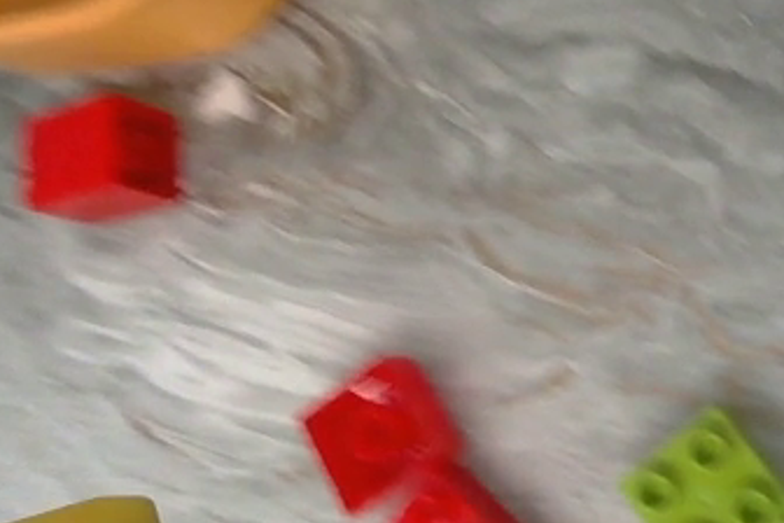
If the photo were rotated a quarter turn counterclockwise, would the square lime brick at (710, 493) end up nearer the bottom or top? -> Top
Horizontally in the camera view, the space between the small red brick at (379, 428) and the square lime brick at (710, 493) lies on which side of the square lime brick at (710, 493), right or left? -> Left
